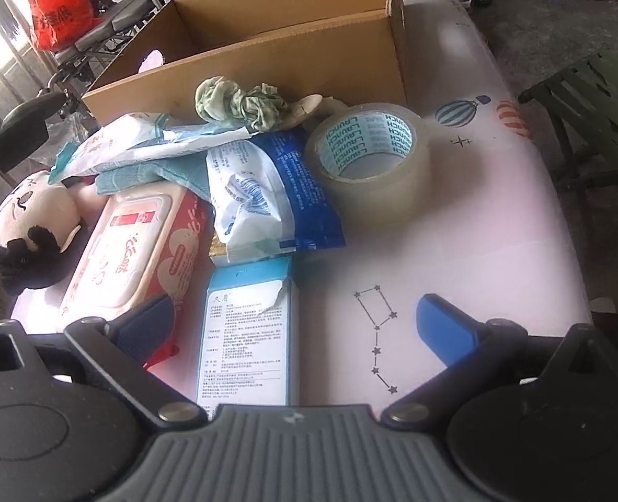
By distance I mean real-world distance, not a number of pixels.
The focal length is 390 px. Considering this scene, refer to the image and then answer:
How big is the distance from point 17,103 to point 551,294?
6.371 feet

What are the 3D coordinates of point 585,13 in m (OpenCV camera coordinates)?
(1.159, -0.930, 1.086)

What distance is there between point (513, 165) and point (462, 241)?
9.5cm

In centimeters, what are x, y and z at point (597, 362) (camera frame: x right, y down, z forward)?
(7.2, 2.9, 7.6)

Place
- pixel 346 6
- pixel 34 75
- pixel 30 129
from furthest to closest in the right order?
pixel 34 75, pixel 30 129, pixel 346 6

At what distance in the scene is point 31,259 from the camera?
0.336 metres

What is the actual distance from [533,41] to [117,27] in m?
1.417

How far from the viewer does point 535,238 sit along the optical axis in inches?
10.77

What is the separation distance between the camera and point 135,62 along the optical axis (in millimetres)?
486

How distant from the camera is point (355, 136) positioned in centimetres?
33.2

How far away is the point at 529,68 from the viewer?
3.427 ft

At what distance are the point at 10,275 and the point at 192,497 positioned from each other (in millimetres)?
420

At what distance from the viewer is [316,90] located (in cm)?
34.4

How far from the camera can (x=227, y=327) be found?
29.0 centimetres

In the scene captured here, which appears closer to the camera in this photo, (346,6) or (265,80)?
(265,80)

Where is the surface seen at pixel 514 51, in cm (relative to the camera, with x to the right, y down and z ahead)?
(72.8, -67.5, 110.6)

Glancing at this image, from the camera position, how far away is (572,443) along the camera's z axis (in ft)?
0.164

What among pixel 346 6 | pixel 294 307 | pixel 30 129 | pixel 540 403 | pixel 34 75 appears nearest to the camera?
pixel 540 403

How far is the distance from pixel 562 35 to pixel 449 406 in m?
1.579

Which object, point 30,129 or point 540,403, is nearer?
point 540,403

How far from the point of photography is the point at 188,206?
34.1 cm

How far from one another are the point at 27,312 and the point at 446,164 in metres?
0.507
